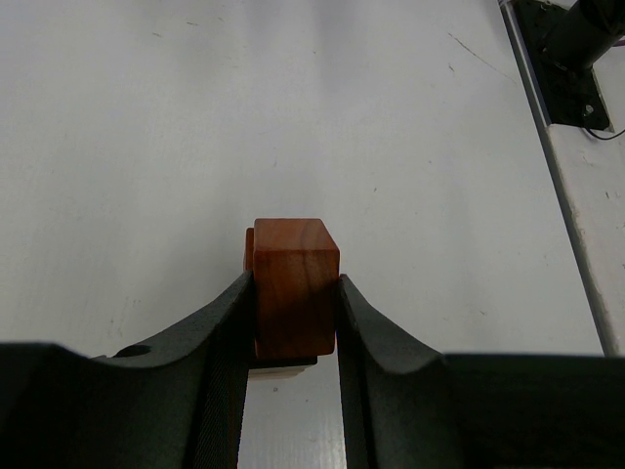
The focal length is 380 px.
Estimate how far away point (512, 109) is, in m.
0.419
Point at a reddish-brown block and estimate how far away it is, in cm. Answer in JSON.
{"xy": [296, 251], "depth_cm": 13.2}
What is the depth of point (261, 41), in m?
0.380
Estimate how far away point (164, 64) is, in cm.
34.5
